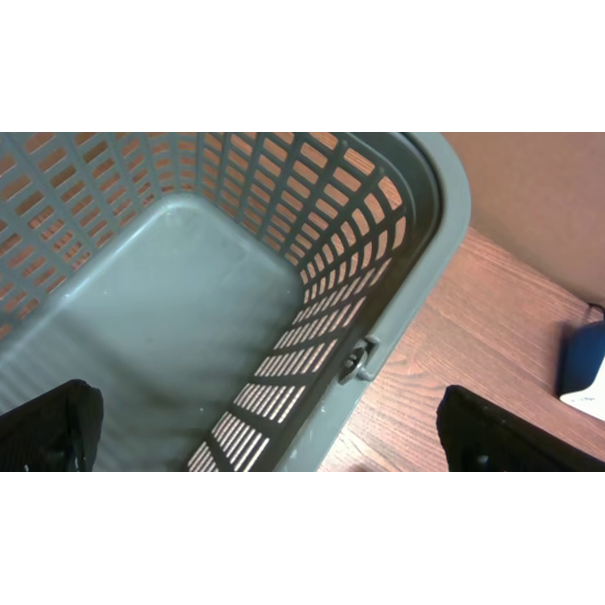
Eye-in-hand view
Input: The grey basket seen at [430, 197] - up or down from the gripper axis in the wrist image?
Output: Up, in the image.
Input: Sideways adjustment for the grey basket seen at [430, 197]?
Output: 0.103 m right, more or less.
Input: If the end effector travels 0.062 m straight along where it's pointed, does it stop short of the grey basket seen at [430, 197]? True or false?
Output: True.
